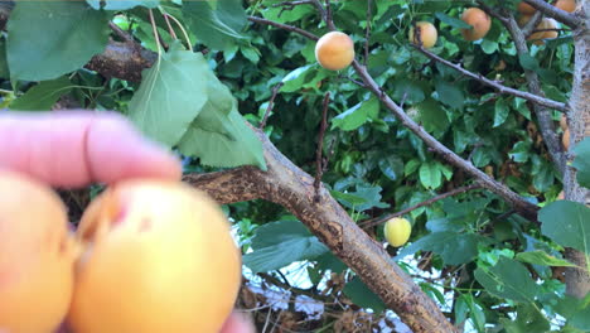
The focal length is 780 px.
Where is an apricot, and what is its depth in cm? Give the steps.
Location: (334, 51)
Opposite edges: (315, 54), (353, 47)
Apparent span = sqrt((353 - 315)^2 + (54 - 47)^2) = 39 px
Physical span: about 4.6 cm
Distance from the camera = focal length * physical span / apparent span = 780 * 4.6 / 39 = 92.0 cm
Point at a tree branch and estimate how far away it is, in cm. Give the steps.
Location: (538, 109)
Opposite edges: (509, 13), (562, 173)
Apparent span = sqrt((562 - 509)^2 + (173 - 13)^2) = 169 px
Physical span: about 20.0 cm
Distance from the camera = focal length * physical span / apparent span = 780 * 20.0 / 169 = 92.3 cm
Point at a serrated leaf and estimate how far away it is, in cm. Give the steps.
Location: (170, 95)
Opposite edges: (150, 136), (193, 52)
Apparent span = sqrt((193 - 150)^2 + (136 - 52)^2) = 94 px
Physical span: about 7.2 cm
Distance from the camera = focal length * physical span / apparent span = 780 * 7.2 / 94 = 59.7 cm
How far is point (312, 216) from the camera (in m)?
0.742
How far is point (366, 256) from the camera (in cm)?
76.2
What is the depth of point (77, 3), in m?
0.616
